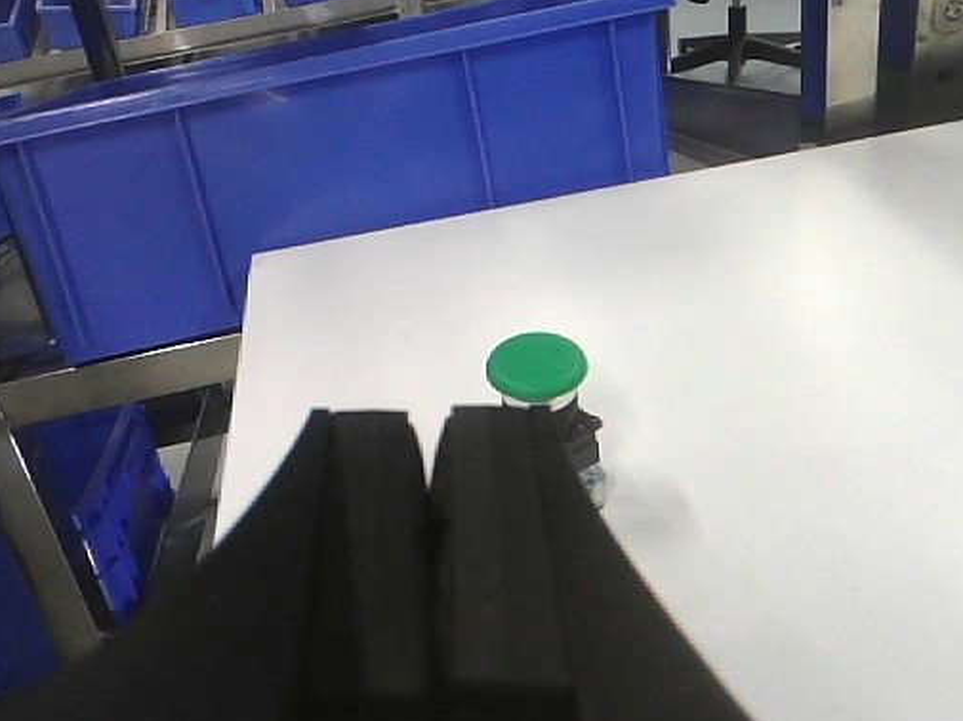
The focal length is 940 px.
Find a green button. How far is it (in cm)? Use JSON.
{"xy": [536, 369], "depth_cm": 33.7}
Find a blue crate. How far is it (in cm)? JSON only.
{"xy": [508, 102], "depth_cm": 63.1}
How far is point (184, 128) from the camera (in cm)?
60.4
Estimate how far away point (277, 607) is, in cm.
7.6
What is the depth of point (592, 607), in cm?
7.7
